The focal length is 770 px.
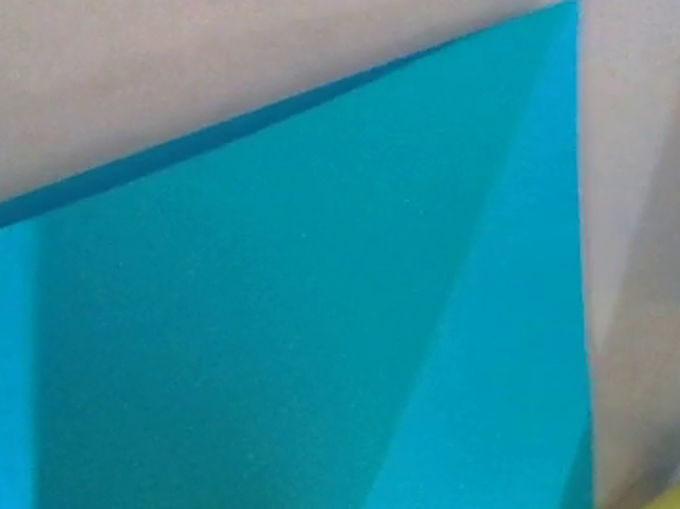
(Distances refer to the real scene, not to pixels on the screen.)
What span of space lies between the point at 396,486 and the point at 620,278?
59 mm

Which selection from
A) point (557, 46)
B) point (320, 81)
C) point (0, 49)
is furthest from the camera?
point (557, 46)

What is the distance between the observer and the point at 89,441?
0.07 m

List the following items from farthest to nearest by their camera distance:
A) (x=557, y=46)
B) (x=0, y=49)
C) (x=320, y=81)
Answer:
(x=557, y=46) → (x=320, y=81) → (x=0, y=49)

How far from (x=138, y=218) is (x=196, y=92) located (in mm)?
14

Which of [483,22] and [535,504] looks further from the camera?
[535,504]

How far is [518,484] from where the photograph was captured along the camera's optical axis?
12.4 cm

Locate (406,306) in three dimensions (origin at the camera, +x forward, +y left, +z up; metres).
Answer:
(0.100, -0.008, -0.007)

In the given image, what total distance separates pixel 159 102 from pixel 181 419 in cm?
3.2

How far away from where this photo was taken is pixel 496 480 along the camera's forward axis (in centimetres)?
12.0

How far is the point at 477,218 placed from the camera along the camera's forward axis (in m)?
0.11

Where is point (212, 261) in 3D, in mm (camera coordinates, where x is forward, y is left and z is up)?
(78, 13, -1)

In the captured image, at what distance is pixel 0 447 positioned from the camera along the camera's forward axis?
6.6 cm

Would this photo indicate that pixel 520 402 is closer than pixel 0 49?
No

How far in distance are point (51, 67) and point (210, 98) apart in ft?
0.05

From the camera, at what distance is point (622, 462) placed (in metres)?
0.15

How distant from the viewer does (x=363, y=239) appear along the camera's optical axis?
0.09 meters

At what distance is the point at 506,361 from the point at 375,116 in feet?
0.15

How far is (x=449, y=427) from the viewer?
0.11 metres

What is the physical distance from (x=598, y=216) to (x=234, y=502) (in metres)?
0.08

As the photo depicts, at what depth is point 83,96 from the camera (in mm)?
69

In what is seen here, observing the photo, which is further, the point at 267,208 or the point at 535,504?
the point at 535,504

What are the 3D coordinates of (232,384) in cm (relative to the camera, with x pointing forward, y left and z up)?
(8.2, 1.2, -1.4)
